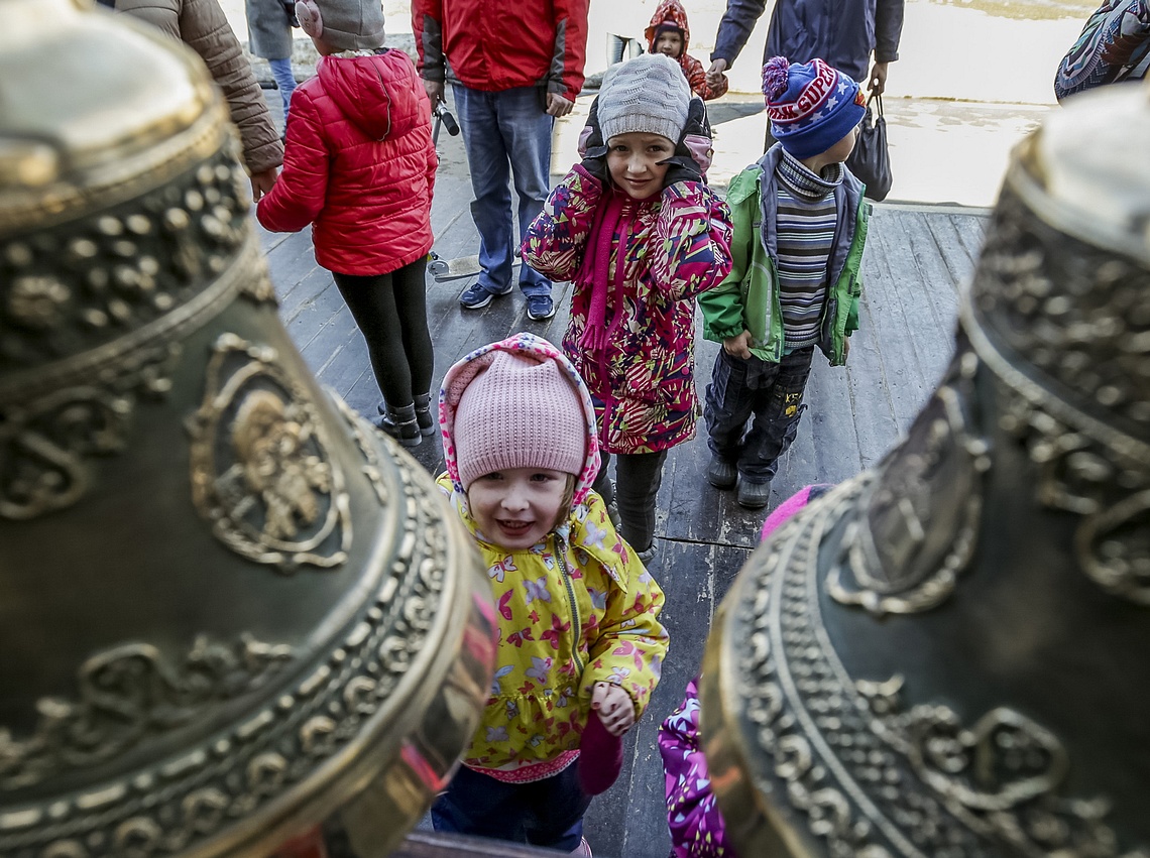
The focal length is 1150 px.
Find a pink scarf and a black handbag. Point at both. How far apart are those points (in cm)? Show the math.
Pink scarf: at (601, 270), depth: about 250.0 cm
Black handbag: at (872, 154), depth: about 321.9 cm
Difference across the image: about 87.9 cm
Depth difference = 321.9 - 250.0 = 71.9 cm
Straight-line distance = sqrt(difference across the image^2 + depth difference^2) = sqrt(87.9^2 + 71.9^2) = 113.6 cm
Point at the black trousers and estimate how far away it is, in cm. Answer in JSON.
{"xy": [393, 328], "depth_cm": 308.8}
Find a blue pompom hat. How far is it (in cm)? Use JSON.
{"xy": [810, 105], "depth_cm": 257.0}
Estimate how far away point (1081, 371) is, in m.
0.978
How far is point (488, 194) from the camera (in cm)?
387.4
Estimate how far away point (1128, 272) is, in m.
0.960
